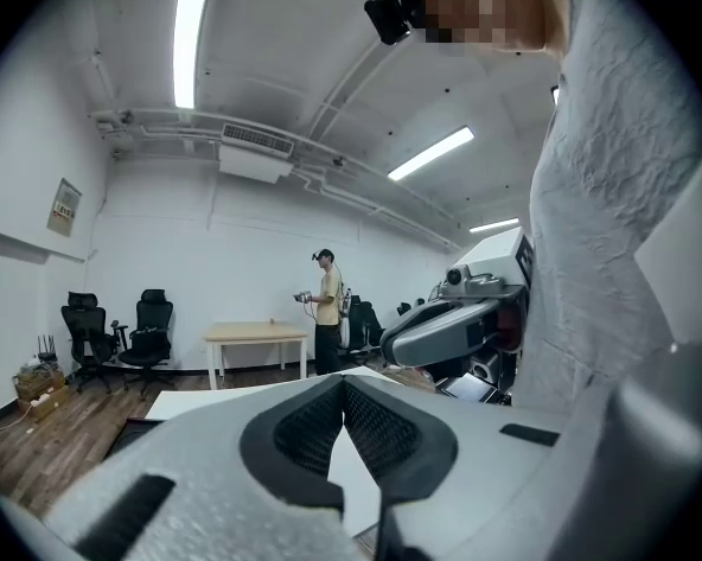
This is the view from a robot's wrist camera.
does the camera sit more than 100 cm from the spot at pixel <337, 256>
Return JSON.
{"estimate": true}
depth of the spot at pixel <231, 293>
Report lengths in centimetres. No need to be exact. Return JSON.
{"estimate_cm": 202}
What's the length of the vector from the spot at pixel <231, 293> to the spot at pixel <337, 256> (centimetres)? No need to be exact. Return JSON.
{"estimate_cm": 172}
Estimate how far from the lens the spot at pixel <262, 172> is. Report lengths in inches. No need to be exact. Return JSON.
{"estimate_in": 79}
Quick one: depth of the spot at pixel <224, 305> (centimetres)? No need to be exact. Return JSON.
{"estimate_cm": 196}
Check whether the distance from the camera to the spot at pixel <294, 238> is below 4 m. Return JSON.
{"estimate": true}
